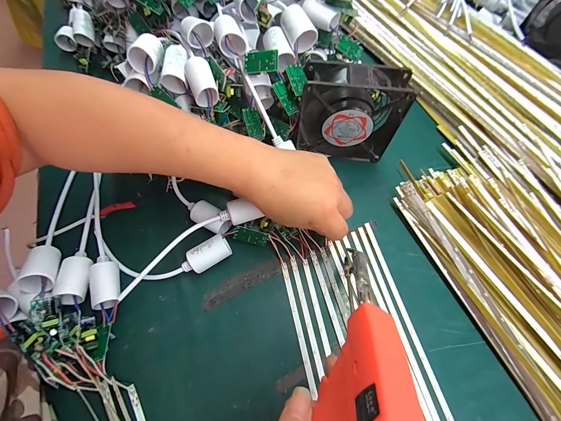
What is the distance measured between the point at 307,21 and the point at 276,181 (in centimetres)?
18.6

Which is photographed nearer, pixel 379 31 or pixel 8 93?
pixel 8 93

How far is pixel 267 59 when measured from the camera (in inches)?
10.73

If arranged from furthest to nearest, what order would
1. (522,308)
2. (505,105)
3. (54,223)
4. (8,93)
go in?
(505,105) > (54,223) > (522,308) > (8,93)

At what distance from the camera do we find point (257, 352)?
0.871ft

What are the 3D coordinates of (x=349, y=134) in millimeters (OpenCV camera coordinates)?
(87, -95, 330)

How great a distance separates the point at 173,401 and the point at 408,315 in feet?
0.822

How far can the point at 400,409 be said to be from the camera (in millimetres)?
126

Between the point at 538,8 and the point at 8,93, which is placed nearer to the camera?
the point at 8,93

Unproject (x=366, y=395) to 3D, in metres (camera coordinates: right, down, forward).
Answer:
(0.045, 0.098, 0.138)

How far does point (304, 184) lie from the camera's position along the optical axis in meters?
0.239

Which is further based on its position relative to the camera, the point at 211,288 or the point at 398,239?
the point at 398,239

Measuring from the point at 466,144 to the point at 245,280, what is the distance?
0.363 metres

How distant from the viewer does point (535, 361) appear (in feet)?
0.801

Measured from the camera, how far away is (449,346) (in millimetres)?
272

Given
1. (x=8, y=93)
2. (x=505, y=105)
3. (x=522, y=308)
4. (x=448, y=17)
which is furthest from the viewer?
(x=448, y=17)

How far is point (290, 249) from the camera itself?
0.310 meters

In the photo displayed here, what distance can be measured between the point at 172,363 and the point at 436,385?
26.2 centimetres

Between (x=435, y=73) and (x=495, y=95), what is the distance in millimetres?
92

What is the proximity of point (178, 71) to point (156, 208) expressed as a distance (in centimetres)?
16.4

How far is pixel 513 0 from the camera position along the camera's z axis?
1.650 ft

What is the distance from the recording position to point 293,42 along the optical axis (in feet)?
0.928

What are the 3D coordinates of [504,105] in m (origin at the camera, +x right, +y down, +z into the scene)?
(0.323, -0.151, 0.378)
